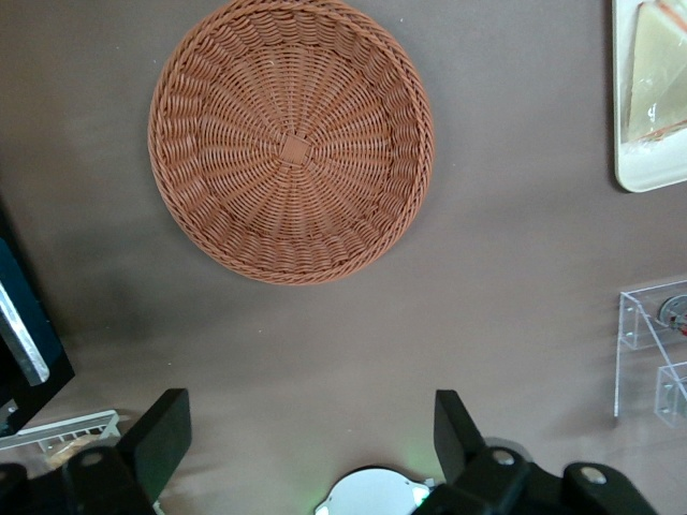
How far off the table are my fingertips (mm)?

360 millimeters

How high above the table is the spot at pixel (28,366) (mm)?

113 millimeters

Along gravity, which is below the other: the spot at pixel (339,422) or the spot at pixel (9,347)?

The spot at pixel (339,422)

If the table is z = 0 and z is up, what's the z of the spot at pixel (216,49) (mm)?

34 millimeters

